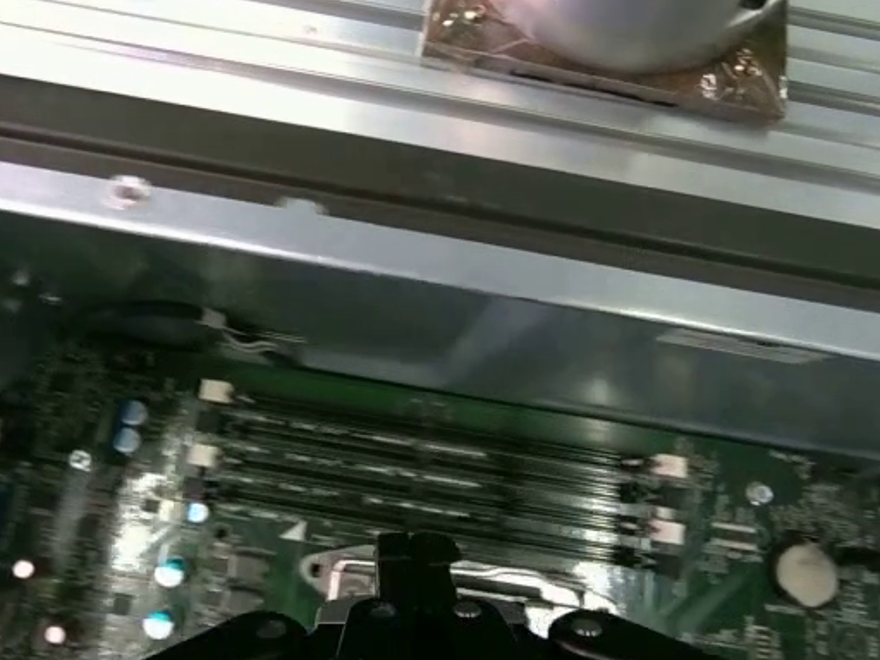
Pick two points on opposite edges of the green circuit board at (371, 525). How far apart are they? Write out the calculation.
Real span ≈ 29.1 cm
Edges: (2, 524), (872, 527)
Span in the image = sqrt((872 - 2)^2 + (527 - 524)^2) = 870 px
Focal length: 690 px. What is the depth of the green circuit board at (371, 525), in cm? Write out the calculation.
Distance = focal length * real span / span in the image = 690 * 29.1 / 870 = 23.1 cm
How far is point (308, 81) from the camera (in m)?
0.289
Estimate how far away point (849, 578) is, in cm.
22.8
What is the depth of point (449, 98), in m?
0.292
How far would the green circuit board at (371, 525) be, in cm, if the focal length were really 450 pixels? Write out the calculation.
Distance = focal length * real span / span in the image = 450 * 29.1 / 870 = 15.1 cm
